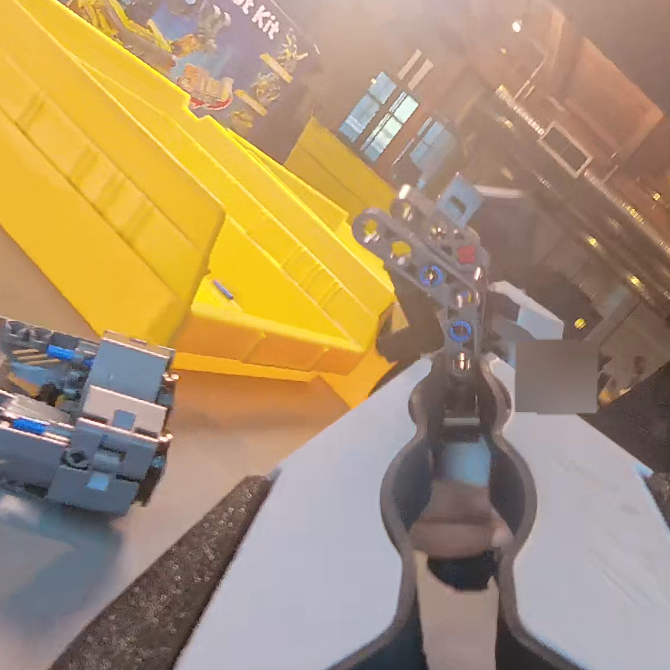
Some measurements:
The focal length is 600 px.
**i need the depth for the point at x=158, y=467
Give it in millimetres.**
About 231 millimetres

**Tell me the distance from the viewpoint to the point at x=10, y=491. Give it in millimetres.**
About 231 millimetres

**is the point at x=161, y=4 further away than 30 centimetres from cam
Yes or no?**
Yes

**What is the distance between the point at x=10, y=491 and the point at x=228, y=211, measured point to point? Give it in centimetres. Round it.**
About 38 centimetres

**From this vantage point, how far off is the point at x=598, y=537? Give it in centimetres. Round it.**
About 7 centimetres

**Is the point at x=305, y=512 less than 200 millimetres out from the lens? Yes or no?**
Yes

